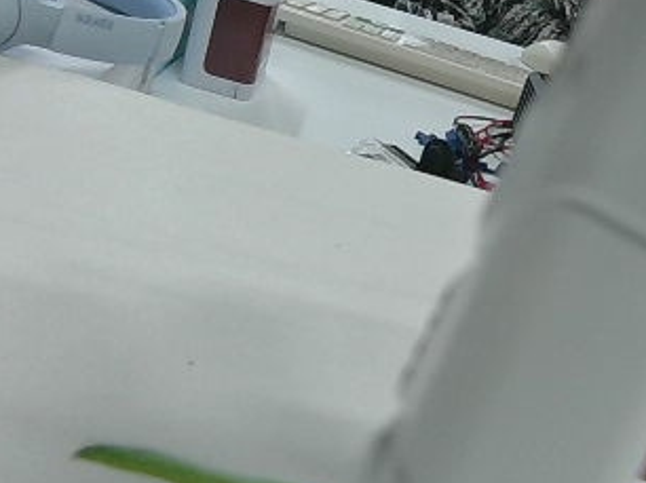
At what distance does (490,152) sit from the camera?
2.532 ft

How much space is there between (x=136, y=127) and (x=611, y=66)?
16.64 inches

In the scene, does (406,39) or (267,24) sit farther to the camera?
(406,39)

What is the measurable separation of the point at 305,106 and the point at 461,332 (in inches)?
28.93

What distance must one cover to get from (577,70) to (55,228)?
329 mm

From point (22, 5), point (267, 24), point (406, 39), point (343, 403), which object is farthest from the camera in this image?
point (406, 39)

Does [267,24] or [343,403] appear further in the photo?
[267,24]

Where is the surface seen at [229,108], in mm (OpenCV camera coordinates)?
(-71, -102, 750)

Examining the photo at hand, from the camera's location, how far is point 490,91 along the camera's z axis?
3.090ft

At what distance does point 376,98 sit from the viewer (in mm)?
868

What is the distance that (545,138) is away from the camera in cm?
7.2

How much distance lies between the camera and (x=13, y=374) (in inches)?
11.95

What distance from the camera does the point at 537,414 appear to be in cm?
6.8

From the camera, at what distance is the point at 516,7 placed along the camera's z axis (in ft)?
4.59

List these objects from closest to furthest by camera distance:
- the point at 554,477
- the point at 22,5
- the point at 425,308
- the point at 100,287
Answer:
the point at 554,477, the point at 100,287, the point at 425,308, the point at 22,5

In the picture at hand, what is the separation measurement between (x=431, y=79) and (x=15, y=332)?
689 mm

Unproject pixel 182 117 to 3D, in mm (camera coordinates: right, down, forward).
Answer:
(-71, -63, 499)

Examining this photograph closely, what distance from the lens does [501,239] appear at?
0.239ft

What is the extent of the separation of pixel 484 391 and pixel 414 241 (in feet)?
1.23

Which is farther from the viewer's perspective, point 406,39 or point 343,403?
point 406,39

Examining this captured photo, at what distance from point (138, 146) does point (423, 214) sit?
13.7 centimetres

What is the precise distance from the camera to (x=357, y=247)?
1.393 feet

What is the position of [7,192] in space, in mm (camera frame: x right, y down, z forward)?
(-122, -20, 394)
